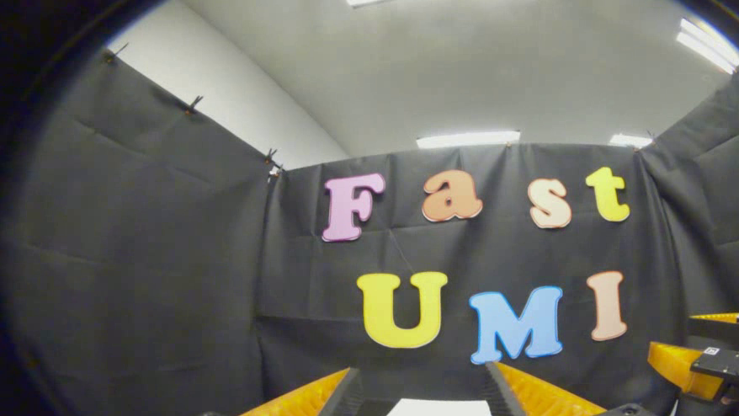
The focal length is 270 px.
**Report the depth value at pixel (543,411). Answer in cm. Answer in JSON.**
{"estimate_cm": 5.6}

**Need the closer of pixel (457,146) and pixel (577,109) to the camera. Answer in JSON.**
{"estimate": "pixel (457,146)"}

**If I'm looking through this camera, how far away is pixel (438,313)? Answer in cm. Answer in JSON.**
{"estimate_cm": 87.5}

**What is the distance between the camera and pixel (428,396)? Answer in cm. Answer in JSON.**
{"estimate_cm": 73.9}

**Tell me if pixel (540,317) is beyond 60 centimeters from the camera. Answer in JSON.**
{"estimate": true}

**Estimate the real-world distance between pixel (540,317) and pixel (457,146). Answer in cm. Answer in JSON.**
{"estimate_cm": 94.7}

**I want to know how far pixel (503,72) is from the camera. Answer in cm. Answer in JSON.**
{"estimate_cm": 197.2}

